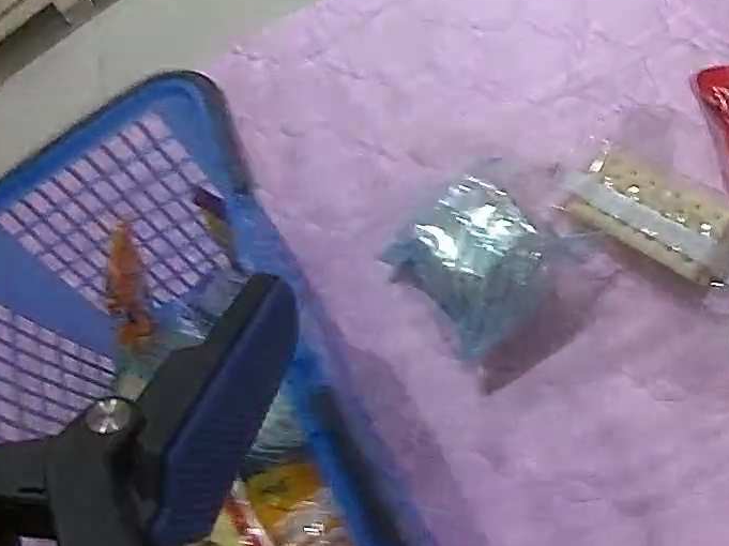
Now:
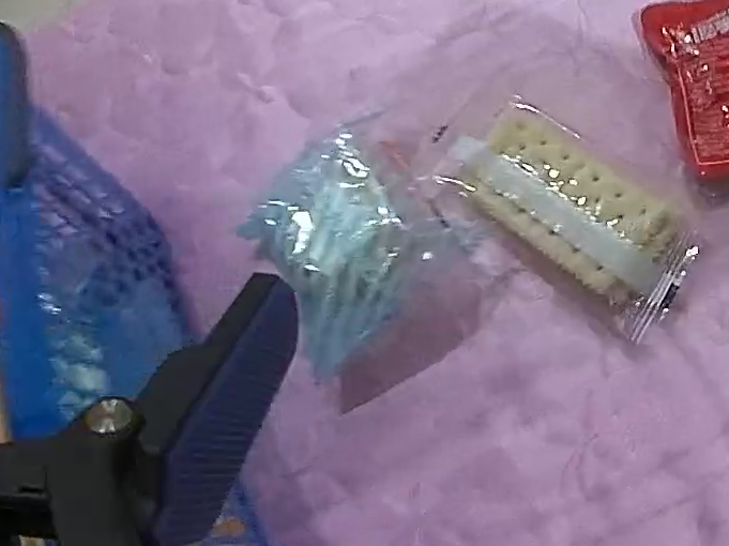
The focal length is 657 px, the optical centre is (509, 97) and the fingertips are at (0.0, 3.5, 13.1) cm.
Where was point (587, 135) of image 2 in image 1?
[664, 166]
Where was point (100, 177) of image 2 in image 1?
[258, 212]
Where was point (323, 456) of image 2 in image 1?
[471, 434]
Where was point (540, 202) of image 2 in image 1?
[638, 216]
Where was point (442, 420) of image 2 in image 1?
[570, 392]
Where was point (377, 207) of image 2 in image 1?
[517, 221]
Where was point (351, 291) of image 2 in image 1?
[501, 289]
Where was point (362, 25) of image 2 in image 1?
[467, 94]
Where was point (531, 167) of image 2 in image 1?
[627, 191]
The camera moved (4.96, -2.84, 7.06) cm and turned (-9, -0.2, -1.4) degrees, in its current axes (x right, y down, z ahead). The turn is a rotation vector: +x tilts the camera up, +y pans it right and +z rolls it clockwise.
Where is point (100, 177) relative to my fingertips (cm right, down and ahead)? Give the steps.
In image 1: (258, 212)
Lens distortion: too large to triangulate
Estimated depth: about 23.8 cm
Right of the camera: about -17.4 cm
Down from the camera: about 3.4 cm
From the fingertips = (right, down, depth) - fingertips = (-17.4, 3.4, 23.8) - (0.0, 3.5, 13.1) = (-17.4, -0.1, 10.7) cm
Would the fingertips close on that exact spot? no
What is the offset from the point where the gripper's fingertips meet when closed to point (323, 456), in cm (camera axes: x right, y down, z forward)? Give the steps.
In image 1: (471, 434)
Lens distortion: too large to triangulate
Estimated depth: about 21.2 cm
Right of the camera: about -6.9 cm
Down from the camera: about 13.4 cm
From the fingertips = (right, down, depth) - fingertips = (-6.9, 13.4, 21.2) - (0.0, 3.5, 13.1) = (-6.9, 9.9, 8.1) cm
Would the fingertips close on that exact spot? no
